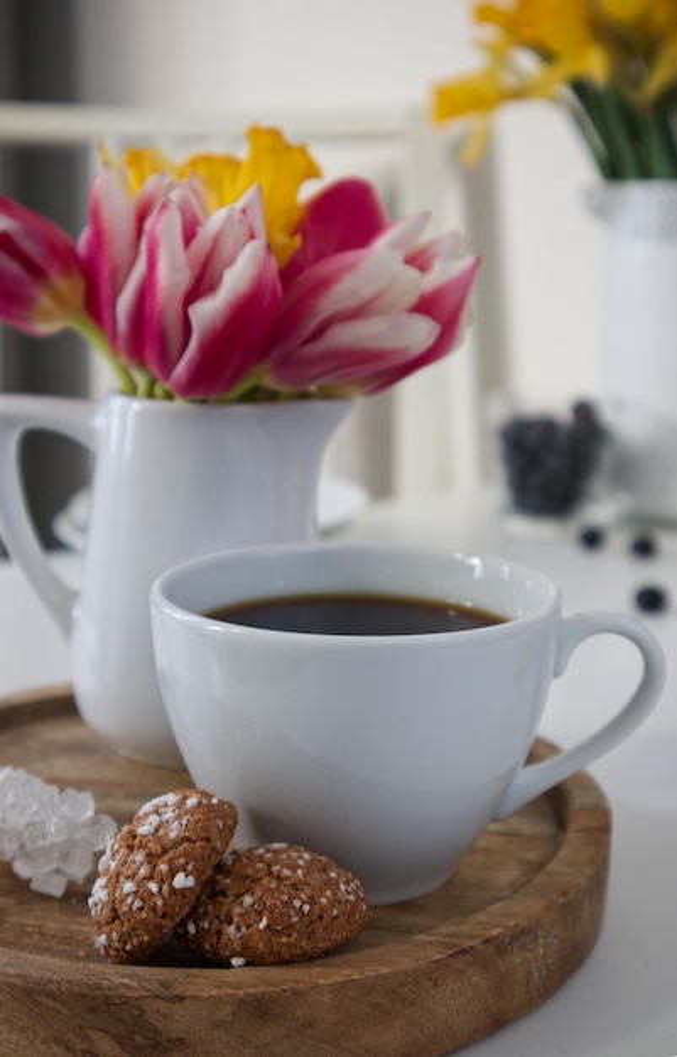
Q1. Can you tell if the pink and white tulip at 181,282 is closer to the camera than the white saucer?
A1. Yes

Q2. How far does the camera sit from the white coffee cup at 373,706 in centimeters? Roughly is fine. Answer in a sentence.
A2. Looking through the camera, the white coffee cup at 373,706 is about 52 cm away.

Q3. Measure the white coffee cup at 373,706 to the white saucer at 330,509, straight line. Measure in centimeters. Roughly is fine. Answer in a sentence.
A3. As the crow flies, the white coffee cup at 373,706 to the white saucer at 330,509 is 48 cm.

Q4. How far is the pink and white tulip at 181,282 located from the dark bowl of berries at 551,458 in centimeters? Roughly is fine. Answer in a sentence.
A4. Measured point to point, the pink and white tulip at 181,282 and the dark bowl of berries at 551,458 are 49 cm apart.

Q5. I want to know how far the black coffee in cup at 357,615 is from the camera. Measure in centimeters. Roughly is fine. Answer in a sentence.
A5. The estimated depth of the black coffee in cup at 357,615 from the camera is 60 cm.

